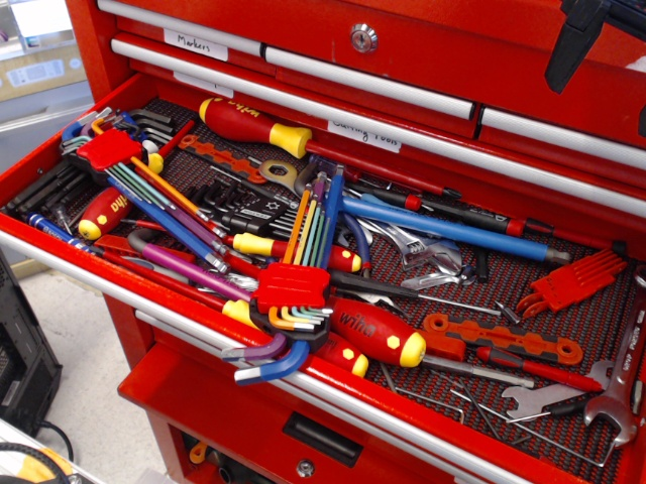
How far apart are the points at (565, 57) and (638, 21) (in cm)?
3.4
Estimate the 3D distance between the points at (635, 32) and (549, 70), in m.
0.04
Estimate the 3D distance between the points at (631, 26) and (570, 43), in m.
0.03
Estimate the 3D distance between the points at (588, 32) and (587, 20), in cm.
0.6
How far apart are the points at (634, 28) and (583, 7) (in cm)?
2.8
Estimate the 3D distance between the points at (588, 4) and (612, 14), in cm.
1.6
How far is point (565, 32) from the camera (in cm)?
29.1
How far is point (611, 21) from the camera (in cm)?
28.9
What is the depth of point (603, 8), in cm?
27.8
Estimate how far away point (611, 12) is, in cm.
28.7
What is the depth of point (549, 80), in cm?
30.9
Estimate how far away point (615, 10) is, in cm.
28.5
